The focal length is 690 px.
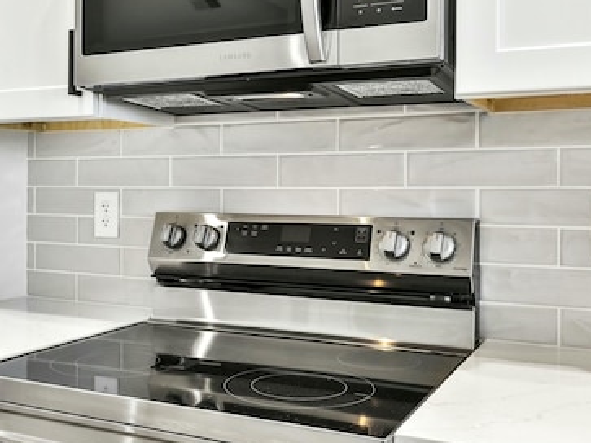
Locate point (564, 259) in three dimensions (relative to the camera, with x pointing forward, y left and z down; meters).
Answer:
(1.44, -0.54, 0.08)

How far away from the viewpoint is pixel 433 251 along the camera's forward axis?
1458mm

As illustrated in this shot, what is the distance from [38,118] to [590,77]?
1.15 m

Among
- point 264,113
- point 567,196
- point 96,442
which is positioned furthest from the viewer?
point 264,113

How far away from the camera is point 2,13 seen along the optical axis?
5.28 ft

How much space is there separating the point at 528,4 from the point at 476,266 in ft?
1.84

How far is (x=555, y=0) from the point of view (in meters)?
1.14

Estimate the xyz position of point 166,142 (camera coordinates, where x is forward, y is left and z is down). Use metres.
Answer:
(1.82, 0.34, -0.21)

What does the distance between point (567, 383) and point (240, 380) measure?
55cm

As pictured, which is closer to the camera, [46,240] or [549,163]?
[549,163]

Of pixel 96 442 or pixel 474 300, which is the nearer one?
pixel 96 442

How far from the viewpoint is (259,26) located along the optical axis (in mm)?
1301

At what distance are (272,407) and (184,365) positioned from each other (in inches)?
12.8

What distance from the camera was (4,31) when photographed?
161 centimetres

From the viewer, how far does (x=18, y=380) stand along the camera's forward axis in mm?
1186

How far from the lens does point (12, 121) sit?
161 centimetres

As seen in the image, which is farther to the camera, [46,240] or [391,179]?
[46,240]

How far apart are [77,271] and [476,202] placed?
1107 mm

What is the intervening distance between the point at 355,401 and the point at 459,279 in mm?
444

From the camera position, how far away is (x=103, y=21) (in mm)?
1452

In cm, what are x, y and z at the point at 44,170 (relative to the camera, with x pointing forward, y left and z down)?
(199, 73, -15)

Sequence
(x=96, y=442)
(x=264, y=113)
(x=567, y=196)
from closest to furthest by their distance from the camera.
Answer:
1. (x=96, y=442)
2. (x=567, y=196)
3. (x=264, y=113)

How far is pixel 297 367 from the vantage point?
1350 millimetres
